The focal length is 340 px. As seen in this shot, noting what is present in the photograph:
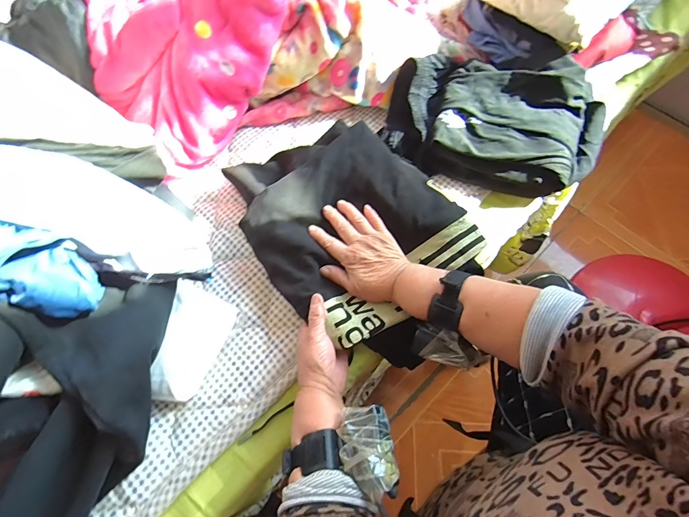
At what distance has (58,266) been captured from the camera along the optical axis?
1.179 ft

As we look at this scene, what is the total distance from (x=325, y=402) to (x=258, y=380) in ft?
0.40

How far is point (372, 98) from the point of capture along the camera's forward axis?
21.96 inches

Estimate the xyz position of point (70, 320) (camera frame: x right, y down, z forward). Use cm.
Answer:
(-29.3, 6.6, 37.5)

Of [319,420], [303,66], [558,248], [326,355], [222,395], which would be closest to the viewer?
[319,420]

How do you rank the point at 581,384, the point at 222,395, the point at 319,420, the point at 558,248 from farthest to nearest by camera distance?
1. the point at 558,248
2. the point at 222,395
3. the point at 319,420
4. the point at 581,384

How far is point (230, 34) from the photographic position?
18.18 inches

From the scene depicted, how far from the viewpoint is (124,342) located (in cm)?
36.5

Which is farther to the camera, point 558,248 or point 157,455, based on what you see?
point 558,248

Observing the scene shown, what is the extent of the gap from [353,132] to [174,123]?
0.27 m

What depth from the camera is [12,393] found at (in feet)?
1.24

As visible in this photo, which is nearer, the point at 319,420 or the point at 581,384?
the point at 581,384

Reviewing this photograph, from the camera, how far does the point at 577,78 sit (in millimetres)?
479

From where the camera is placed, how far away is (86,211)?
377 millimetres

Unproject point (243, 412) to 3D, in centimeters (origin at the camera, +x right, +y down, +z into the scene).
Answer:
(-12.5, 19.1, 43.0)

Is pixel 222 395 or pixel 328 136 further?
pixel 328 136

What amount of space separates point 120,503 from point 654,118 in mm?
1523

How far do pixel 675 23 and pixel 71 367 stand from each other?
43.55 inches

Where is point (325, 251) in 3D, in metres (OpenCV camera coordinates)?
(-0.024, -0.009, 0.440)

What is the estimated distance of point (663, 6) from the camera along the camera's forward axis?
2.074ft

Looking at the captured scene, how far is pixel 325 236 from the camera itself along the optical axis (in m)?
0.45

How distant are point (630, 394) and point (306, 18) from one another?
580 millimetres

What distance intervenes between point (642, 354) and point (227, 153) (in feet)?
1.96
